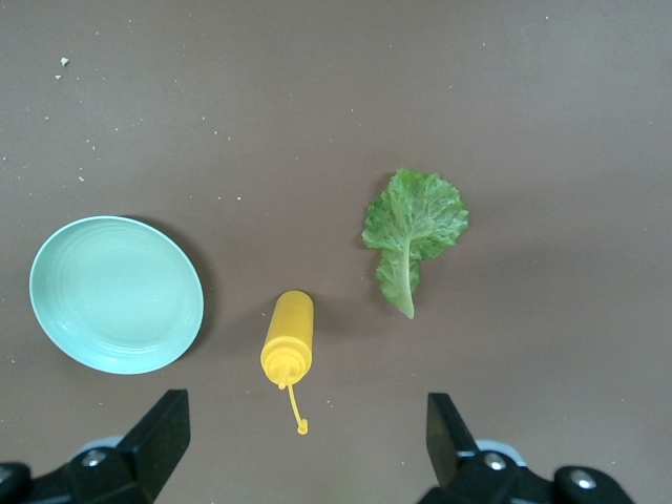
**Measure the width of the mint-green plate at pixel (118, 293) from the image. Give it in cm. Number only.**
19.7

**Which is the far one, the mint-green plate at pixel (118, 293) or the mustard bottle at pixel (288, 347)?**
mint-green plate

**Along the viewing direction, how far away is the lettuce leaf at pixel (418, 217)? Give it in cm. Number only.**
47.1

